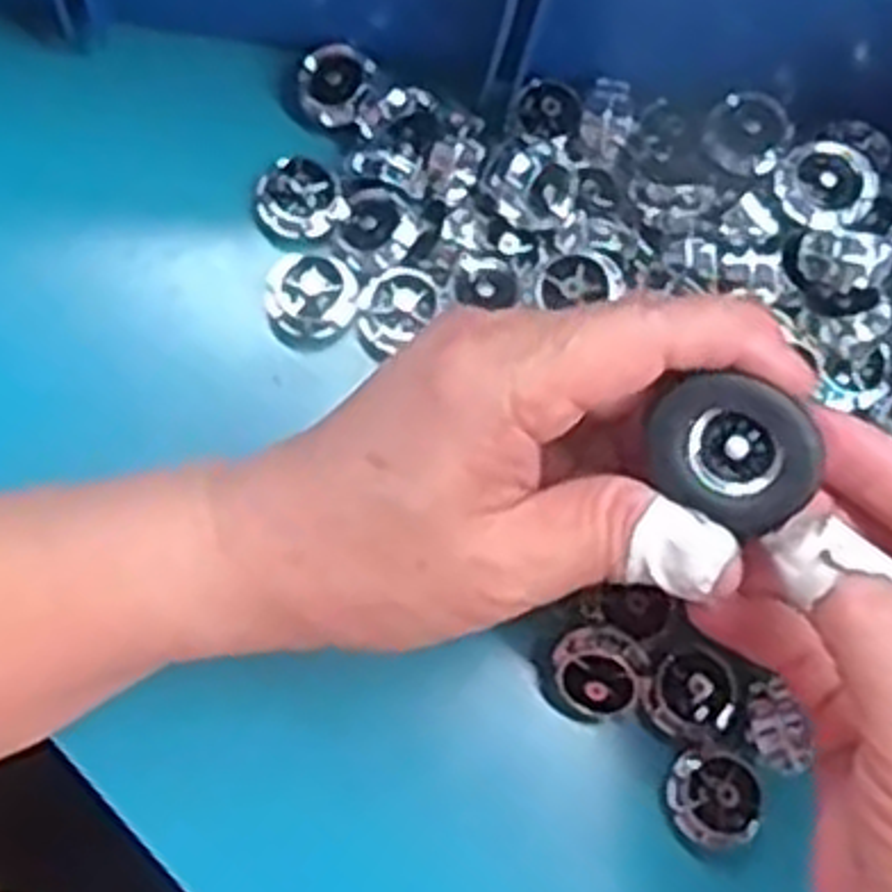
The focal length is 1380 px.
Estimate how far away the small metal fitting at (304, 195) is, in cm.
40.7
